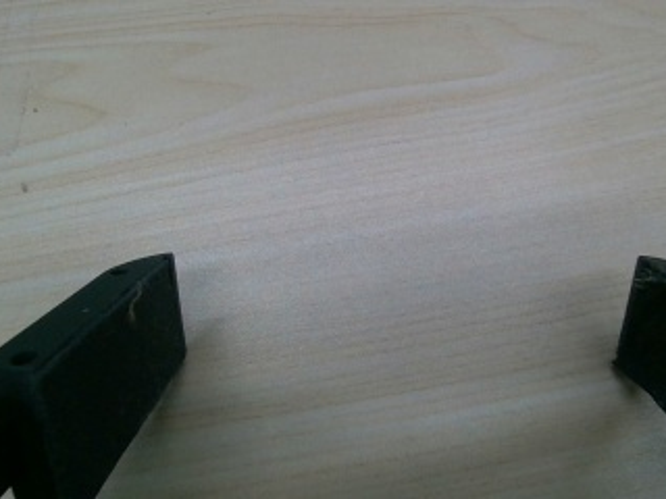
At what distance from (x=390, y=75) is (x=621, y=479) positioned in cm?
14.4

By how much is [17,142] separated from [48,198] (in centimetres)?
2.8

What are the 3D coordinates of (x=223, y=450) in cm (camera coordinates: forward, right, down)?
(11.8, -2.8, 5.2)

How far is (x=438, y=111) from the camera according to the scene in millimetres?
156

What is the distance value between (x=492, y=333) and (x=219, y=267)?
0.082m

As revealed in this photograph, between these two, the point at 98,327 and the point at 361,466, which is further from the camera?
the point at 361,466

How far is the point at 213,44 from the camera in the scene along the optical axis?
175mm

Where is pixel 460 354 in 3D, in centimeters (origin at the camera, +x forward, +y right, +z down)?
(12.4, 3.6, 2.9)

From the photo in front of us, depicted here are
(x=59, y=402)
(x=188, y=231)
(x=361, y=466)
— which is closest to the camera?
(x=59, y=402)

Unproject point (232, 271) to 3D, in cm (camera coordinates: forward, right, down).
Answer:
(13.7, -3.0, 0.7)

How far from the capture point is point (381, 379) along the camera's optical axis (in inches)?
4.82

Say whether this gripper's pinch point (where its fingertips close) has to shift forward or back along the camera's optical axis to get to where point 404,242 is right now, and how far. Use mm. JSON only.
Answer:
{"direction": "forward", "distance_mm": 26}

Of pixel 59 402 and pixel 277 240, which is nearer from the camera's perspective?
pixel 59 402

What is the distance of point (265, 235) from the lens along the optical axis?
0.463 ft

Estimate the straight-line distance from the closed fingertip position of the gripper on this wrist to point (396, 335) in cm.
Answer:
2.3

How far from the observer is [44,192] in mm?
152

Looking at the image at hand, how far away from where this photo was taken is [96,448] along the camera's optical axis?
7.1cm

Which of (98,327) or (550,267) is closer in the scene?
(98,327)

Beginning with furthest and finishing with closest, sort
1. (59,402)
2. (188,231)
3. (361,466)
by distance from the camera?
(188,231) > (361,466) > (59,402)

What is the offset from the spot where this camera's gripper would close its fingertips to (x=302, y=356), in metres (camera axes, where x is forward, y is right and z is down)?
(0.014, -0.025, 0.023)

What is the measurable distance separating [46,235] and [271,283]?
74 mm

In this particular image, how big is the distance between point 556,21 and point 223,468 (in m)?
0.193

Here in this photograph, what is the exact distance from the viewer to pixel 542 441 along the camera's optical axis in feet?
0.374

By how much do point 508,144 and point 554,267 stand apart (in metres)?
0.045

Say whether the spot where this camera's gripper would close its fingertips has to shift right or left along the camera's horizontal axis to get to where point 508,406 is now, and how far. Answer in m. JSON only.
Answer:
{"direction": "right", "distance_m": 0.030}

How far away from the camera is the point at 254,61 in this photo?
6.69 inches

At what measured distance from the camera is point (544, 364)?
12.1 cm
